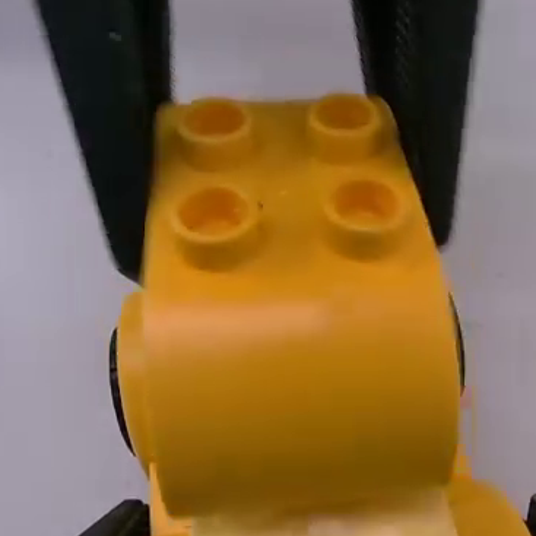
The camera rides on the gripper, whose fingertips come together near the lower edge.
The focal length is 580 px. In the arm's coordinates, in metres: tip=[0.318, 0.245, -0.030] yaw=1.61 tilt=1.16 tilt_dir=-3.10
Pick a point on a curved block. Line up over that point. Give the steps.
Curved block: pixel (303, 387)
Where the gripper would land: (337, 532)
Gap right in the image ≈ -0.003 m
Gap up in the image ≈ 0.000 m
Image right, in the arm's axes = (cos(yaw), sin(yaw)) = (cos(1.61), sin(1.61)) = (-0.039, 0.999)
Image up, in the arm's axes = (-sin(yaw), cos(yaw)) = (-0.999, -0.039)
Move = gap right × image right + gap up × image up = -0.003 × (-0.039, 0.999) + 0.000 × (-0.999, -0.039) = (0.000, -0.003) m
Target = tip + move = (0.318, 0.245) + (0.000, -0.003) = (0.318, 0.242) m
Length of the move = √(0.000² + (-0.003)²) = 0.003 m
Lined up before the move (within 0.02 m)? 0.003 < 0.02, so yes
